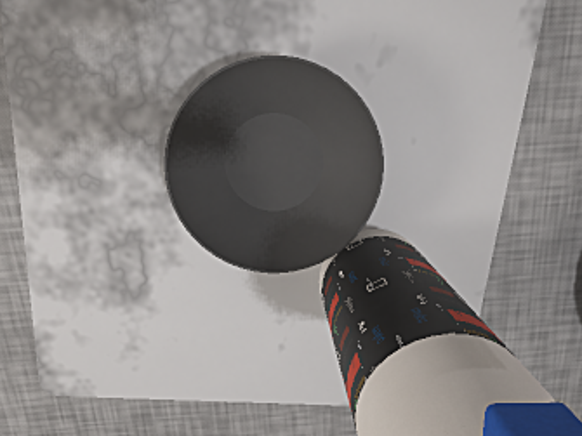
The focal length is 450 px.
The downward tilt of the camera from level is 74 deg.
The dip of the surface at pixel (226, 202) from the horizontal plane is 36 deg.
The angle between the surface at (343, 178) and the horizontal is 39 deg.
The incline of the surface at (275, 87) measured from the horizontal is 40 deg.
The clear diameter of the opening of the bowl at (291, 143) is 0.117 m.
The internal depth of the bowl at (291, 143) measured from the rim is 0.028 m.
